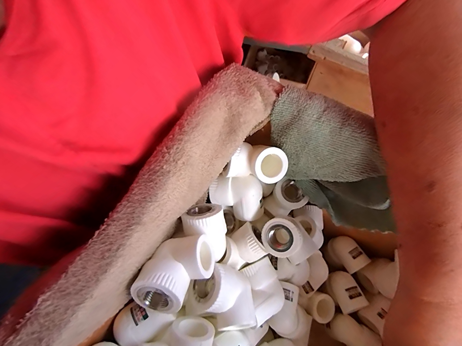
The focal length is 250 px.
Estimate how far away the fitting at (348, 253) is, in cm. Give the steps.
Opposite edges: (331, 239), (358, 270)
Actual size ~ 6.1 cm
Size in the image = sqrt((358 - 331)**2 + (270 - 239)**2) = 41 px
Depth = focal length * actual size / size in the image = 250 * 6.1 / 41 = 37.2 cm
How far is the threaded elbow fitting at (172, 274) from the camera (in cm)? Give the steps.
Opposite edges: (206, 236), (141, 306)
Actual size ~ 7.7 cm
Size in the image = sqrt((206 - 141)**2 + (306 - 236)**2) = 96 px
Depth = focal length * actual size / size in the image = 250 * 7.7 / 96 = 20.1 cm
